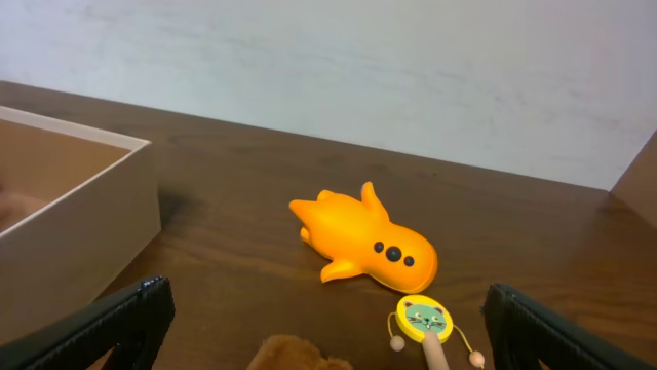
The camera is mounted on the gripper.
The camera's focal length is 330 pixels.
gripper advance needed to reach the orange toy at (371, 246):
18.1 cm.
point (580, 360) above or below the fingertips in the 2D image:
Below.
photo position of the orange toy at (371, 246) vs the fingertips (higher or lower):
Higher.
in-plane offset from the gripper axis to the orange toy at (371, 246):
4.0 cm to the right and 10.6 cm down.
